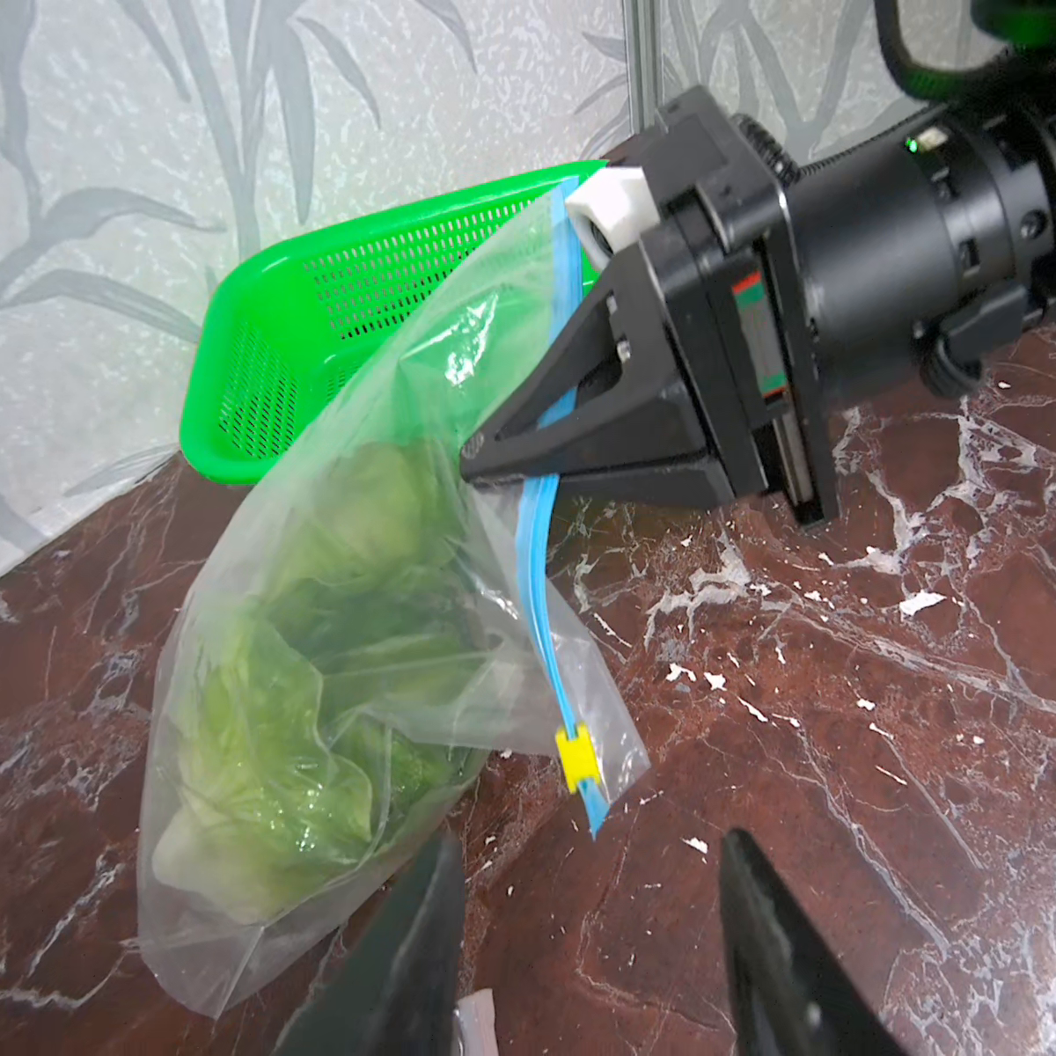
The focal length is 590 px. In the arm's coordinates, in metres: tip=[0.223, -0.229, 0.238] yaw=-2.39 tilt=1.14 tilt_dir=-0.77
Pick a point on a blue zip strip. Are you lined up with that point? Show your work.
Blue zip strip: pixel (566, 247)
Where the gripper would land if lowered vertically: (658, 968)
Gap right in the picture ~ -0.011 m
Gap up in the picture ~ 0.189 m
Picture right, in the arm's axes = (cos(yaw), sin(yaw)) = (cos(-2.39), sin(-2.39)) = (-0.731, -0.683)
Picture up, in the arm's axes = (-sin(yaw), cos(yaw)) = (0.683, -0.731)
Move = gap right * picture right + gap up * picture up = -0.011 * (-0.731, -0.683) + 0.189 * (0.683, -0.731) = (0.137, -0.131) m
Goal = tip + move = (0.223, -0.229) + (0.137, -0.131) = (0.360, -0.360) m
Distance to move = sqrt(0.137**2 + (-0.131)**2) = 0.190 m
Lined up (within 0.02 m)? 0.190 >= 0.02, so no
